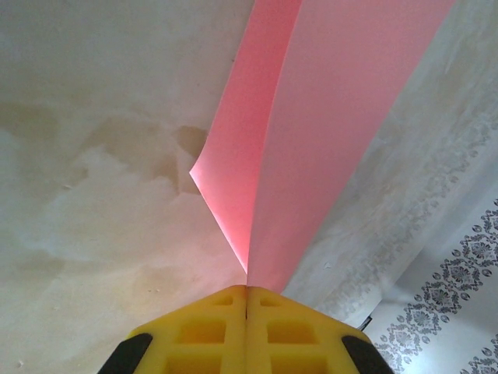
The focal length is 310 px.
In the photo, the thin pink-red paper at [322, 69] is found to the right of the gripper.
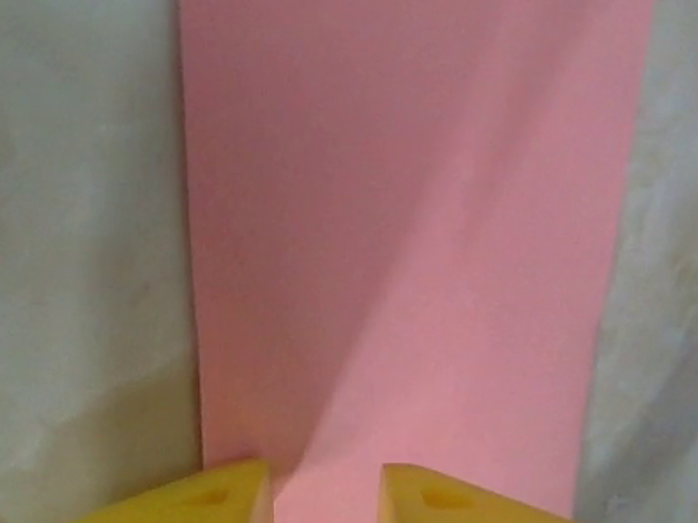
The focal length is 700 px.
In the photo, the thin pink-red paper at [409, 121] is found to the right of the gripper.
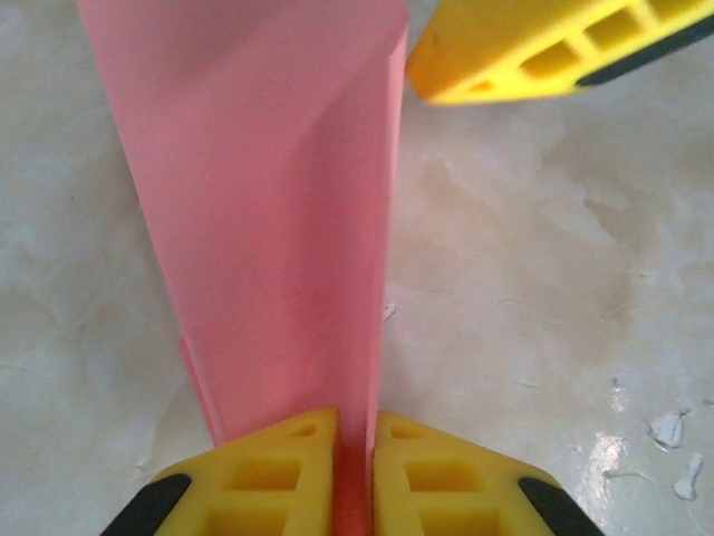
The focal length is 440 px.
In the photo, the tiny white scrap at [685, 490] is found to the right of the gripper.
